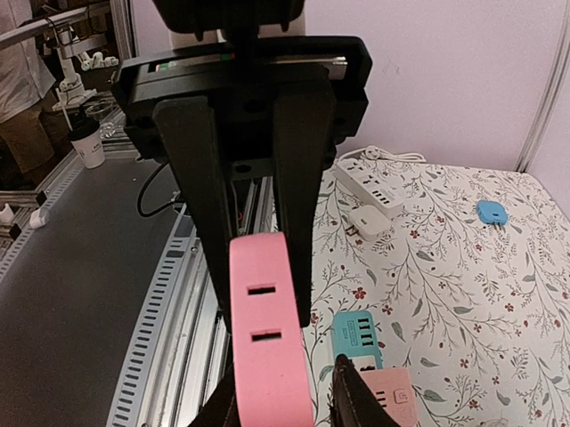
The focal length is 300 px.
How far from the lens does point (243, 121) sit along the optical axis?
0.109m

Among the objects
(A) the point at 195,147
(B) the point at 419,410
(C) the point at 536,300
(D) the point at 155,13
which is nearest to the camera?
(A) the point at 195,147

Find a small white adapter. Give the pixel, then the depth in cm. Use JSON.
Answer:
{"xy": [368, 220], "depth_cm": 49.6}

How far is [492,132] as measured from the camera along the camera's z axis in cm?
64.6

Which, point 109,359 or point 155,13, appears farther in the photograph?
point 155,13

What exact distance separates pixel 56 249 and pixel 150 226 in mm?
200

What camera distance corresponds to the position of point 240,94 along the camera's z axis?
0.314 ft

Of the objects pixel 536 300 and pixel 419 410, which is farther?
pixel 536 300

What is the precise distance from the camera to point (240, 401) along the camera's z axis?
5.8 cm

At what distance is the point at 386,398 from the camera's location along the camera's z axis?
0.719ft

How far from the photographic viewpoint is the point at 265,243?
0.087 metres

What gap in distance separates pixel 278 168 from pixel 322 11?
1.852ft

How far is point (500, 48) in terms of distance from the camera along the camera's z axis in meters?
0.500

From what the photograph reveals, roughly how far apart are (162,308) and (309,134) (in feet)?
1.220

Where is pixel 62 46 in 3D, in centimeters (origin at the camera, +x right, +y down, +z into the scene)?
(-48.4, -35.8, 46.6)

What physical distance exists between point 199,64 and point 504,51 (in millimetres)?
738

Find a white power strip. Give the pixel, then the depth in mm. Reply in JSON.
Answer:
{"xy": [378, 185], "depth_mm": 544}

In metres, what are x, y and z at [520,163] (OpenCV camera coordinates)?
(0.670, -0.139, 0.683)

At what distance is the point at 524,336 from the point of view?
12.88 inches
